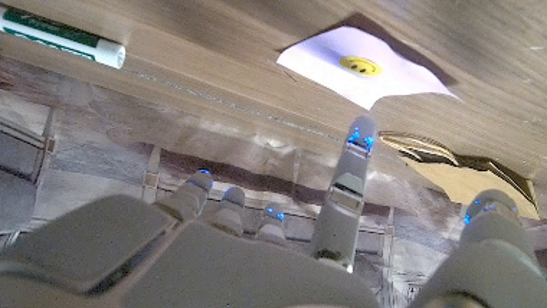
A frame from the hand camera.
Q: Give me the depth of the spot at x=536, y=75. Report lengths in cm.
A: 12.9
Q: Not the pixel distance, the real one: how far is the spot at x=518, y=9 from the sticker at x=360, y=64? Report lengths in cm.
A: 8.1
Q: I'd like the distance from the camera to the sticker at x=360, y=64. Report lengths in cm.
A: 17.0
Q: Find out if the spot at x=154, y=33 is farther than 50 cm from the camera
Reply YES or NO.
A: NO
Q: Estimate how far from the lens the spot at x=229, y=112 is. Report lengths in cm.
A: 49.0
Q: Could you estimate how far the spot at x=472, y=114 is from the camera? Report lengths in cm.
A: 19.6
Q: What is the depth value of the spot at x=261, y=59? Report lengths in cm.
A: 21.5
